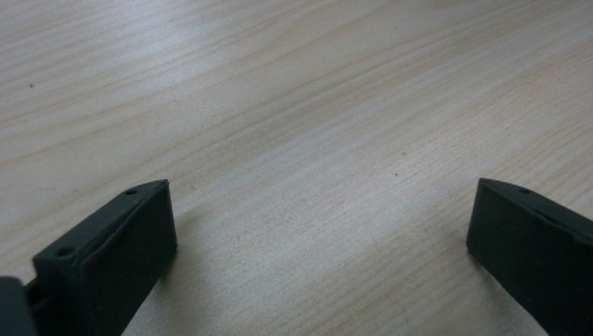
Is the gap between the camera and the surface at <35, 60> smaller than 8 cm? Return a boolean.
false
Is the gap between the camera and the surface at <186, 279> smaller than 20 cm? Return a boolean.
true
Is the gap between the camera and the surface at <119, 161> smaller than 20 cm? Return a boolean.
true
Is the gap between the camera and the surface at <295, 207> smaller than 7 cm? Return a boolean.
false
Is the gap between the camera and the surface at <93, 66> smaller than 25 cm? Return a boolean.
true
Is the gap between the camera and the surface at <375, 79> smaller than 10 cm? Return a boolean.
false
